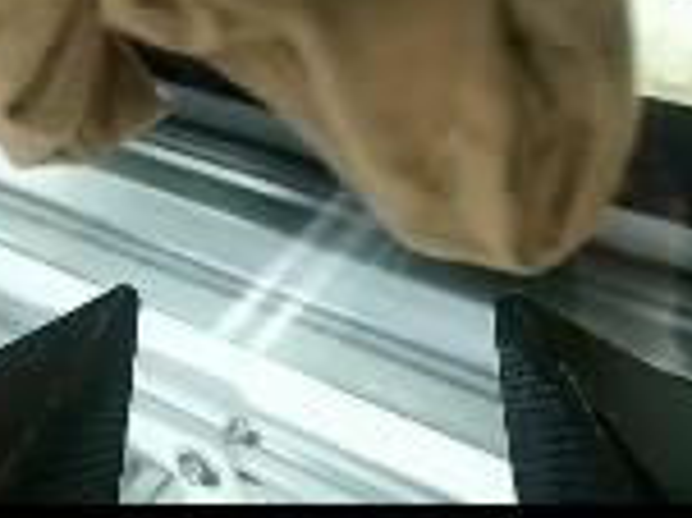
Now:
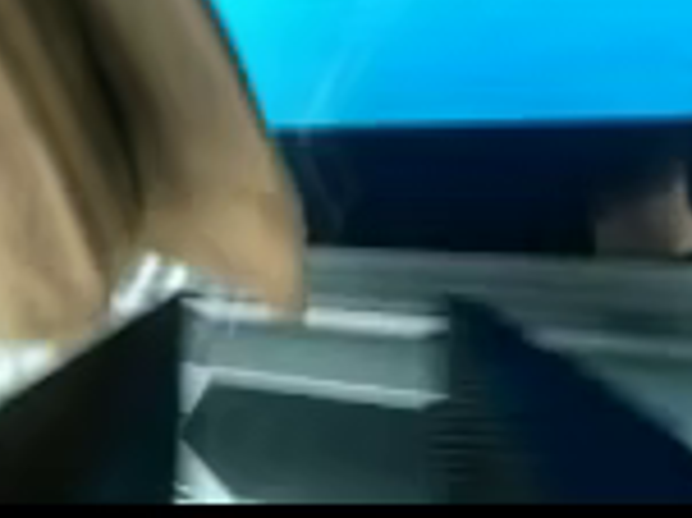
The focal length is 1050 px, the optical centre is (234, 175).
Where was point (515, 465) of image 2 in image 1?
on the gripper
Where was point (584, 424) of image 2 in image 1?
on the gripper
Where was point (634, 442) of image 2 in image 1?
on the gripper
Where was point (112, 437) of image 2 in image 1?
on the gripper
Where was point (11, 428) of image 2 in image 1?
on the gripper
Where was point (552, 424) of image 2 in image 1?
on the gripper
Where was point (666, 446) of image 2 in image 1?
on the gripper
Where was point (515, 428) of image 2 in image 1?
on the gripper
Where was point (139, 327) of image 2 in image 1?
on the gripper
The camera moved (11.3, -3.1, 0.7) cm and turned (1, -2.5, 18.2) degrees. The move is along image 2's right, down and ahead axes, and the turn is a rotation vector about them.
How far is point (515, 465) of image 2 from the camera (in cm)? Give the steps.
Match in image 1: it moves with the camera, so can't triangulate
Depth by eye: about 13.4 cm
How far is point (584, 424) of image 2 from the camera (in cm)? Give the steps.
Match in image 1: it moves with the camera, so can't triangulate
Depth by eye: about 12.1 cm
